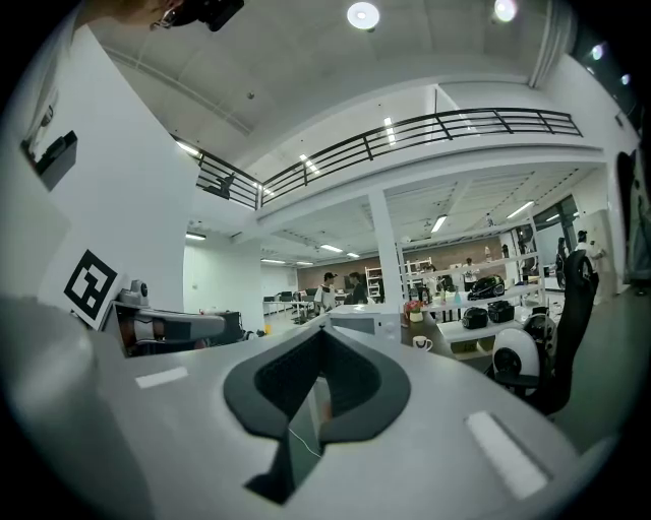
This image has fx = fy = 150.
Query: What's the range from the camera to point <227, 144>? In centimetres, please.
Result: 364.7 centimetres
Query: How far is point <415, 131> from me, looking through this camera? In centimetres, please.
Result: 182.6 centimetres
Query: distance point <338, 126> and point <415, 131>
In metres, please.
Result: 3.041 metres
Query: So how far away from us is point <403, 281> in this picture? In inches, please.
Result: 66.9 inches
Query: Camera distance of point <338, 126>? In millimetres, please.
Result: 3883 millimetres
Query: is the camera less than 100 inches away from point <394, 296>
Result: Yes
